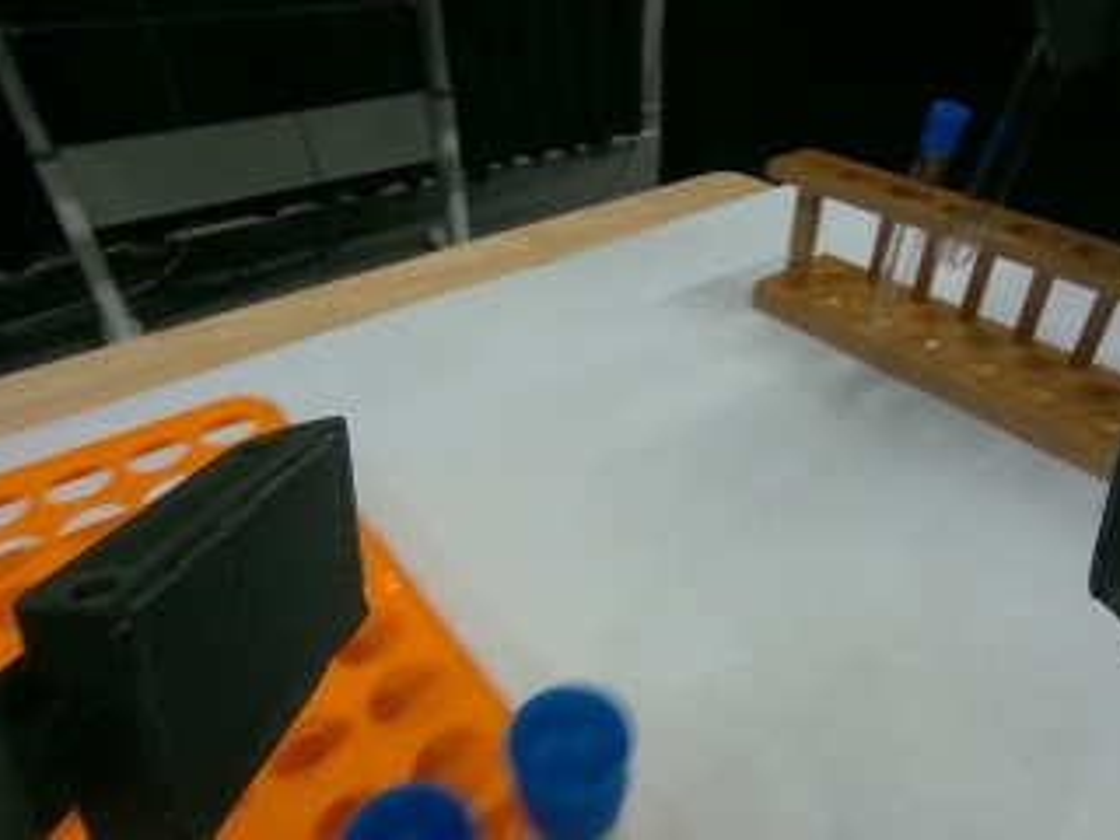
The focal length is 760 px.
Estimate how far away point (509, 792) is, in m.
0.163
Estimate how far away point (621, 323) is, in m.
0.423
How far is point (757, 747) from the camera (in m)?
0.224
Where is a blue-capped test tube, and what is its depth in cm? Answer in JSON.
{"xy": [946, 131], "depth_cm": 33.6}
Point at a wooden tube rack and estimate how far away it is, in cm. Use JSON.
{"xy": [1034, 386], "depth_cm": 36.0}
